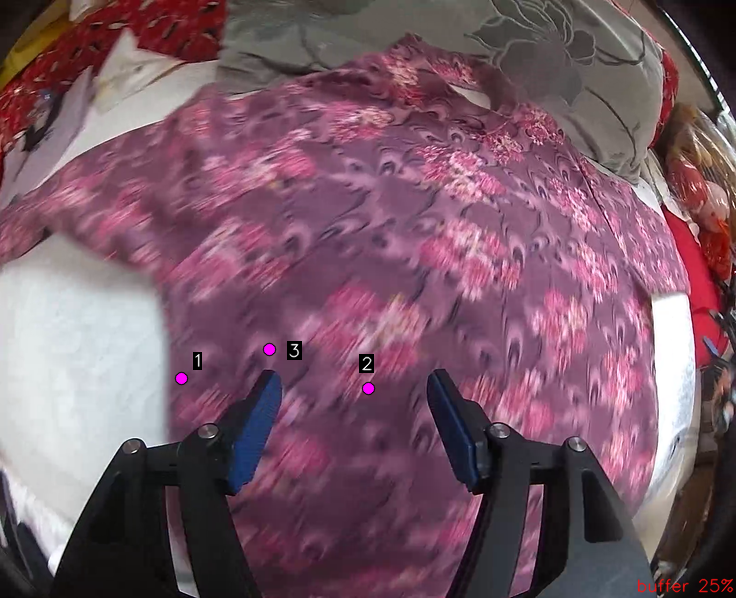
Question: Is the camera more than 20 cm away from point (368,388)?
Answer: No.

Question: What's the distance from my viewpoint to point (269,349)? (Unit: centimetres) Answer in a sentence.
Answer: Point (269,349) is at a depth of 13.9 cm.

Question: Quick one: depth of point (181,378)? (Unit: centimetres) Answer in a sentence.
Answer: The camera sees point (181,378) at a depth of 12.5 cm.

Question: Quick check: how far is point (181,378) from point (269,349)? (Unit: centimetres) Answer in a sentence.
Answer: Point (181,378) and point (269,349) are 5.2 cm apart.

